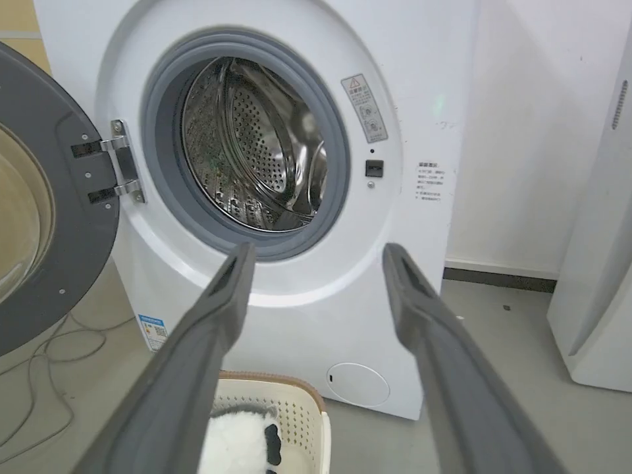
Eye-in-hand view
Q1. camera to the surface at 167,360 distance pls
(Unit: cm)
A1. 6.9 cm

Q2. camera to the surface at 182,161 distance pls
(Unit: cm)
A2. 56.7 cm

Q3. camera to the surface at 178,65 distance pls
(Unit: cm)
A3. 42.8 cm

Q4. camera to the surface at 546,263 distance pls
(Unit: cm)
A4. 85.8 cm

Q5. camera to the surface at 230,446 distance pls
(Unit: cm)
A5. 44.9 cm

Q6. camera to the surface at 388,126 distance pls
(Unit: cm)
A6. 38.2 cm

